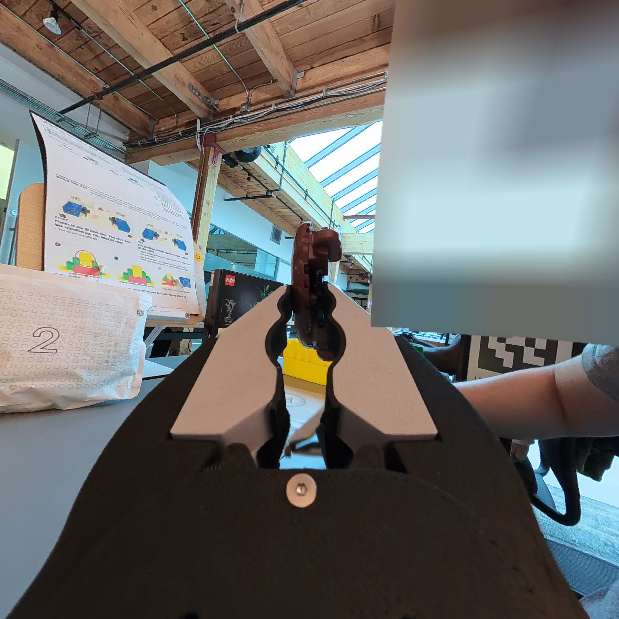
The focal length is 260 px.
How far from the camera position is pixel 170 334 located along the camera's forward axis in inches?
76.53

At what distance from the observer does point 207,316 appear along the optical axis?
657 millimetres

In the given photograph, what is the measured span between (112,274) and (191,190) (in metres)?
4.900

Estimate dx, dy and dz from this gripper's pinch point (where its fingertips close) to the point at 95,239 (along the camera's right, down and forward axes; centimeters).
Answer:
(-39.6, -11.6, 32.9)

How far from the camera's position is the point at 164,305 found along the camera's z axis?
0.566 m

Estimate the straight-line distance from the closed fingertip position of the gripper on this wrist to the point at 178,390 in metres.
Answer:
0.094

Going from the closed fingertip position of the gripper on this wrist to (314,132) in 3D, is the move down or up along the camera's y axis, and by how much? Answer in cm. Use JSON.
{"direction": "up", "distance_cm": 192.7}

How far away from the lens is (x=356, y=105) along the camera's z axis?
2.485 metres

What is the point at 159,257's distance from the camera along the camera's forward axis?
58.8 centimetres

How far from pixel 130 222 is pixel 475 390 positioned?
2.386ft

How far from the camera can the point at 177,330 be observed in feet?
6.847

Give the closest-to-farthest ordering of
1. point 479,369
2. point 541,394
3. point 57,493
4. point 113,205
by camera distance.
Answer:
point 57,493
point 541,394
point 113,205
point 479,369

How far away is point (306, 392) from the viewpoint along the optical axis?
0.611 metres

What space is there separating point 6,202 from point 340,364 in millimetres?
4685

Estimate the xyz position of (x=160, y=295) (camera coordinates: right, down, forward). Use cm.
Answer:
(-32.5, -3.0, 56.7)

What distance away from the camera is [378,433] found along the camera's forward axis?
0.209 ft

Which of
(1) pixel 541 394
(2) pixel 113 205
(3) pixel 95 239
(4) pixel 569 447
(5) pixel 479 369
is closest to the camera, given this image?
(1) pixel 541 394

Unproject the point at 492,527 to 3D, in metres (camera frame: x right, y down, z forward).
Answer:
(0.034, 0.040, 0.048)

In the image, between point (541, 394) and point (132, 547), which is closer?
point (132, 547)

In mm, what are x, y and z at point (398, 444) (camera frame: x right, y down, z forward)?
(21, 32, 62)

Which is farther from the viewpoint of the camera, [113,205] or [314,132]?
[314,132]

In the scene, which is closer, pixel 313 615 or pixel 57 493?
pixel 313 615

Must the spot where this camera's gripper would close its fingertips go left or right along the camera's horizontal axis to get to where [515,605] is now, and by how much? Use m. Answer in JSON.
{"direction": "right", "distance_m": 0.030}

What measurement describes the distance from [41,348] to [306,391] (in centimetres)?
46.8

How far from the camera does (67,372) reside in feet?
1.184

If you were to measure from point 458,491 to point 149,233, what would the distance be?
0.683 meters

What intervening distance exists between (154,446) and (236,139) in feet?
12.678
